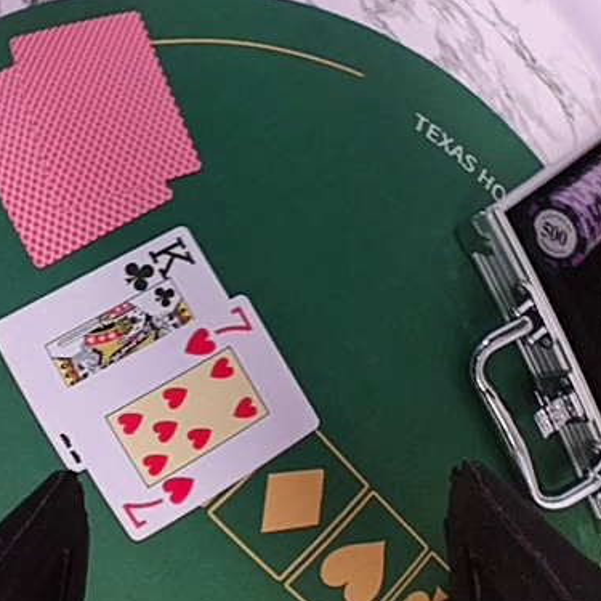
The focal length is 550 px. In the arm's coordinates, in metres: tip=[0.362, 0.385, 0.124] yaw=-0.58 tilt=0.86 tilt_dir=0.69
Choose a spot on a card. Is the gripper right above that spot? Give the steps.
Card: pixel (183, 419)
Going straight down, the gripper lands at: (171, 460)
Gap right in the image ≈ 0.005 m
Gap up in the image ≈ 0.016 m
Image right, in the arm's axes = (cos(yaw), sin(yaw)) = (cos(-0.58), sin(-0.58)) = (0.836, -0.548)
Image up, in the arm's axes = (-sin(yaw), cos(yaw)) = (0.548, 0.836)
Move = gap right × image right + gap up × image up = 0.005 × (0.836, -0.548) + 0.016 × (0.548, 0.836) = (0.013, 0.011) m
New position = tip + move = (0.362, 0.385) + (0.013, 0.011) = (0.375, 0.396) m
Distance to move = √(0.013² + 0.011²) = 0.017 m
Lined up (within 0.02 m)? 0.017 < 0.02, so yes
